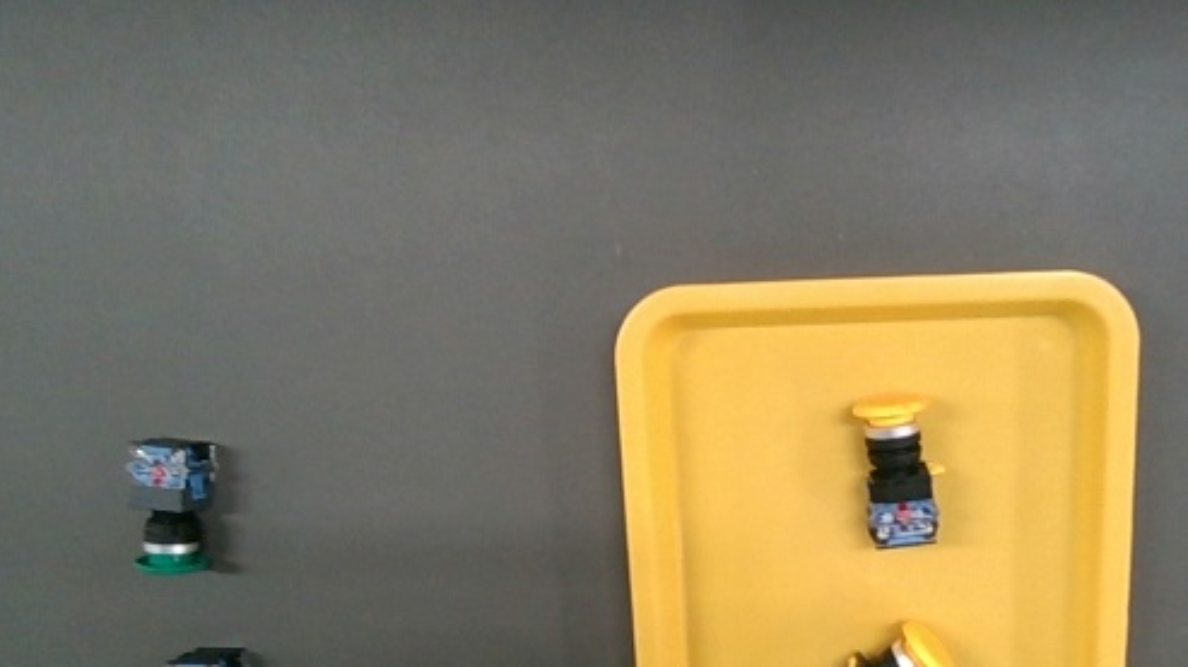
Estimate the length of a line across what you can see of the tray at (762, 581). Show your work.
Real size ~ 26.1 cm
Edges: (632, 570), (1126, 570)
Apparent size = 1126 - 632 = 494 px
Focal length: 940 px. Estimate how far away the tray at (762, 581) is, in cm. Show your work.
Distance from the camera = focal length * real size / apparent size = 940 * 26.1 / 494 = 49.7 cm
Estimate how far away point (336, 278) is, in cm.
52.9
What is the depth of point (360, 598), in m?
0.568
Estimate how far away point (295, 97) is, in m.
0.510
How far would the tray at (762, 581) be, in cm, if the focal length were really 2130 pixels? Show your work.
Distance from the camera = focal length * real size / apparent size = 2130 * 26.1 / 494 = 112.5 cm
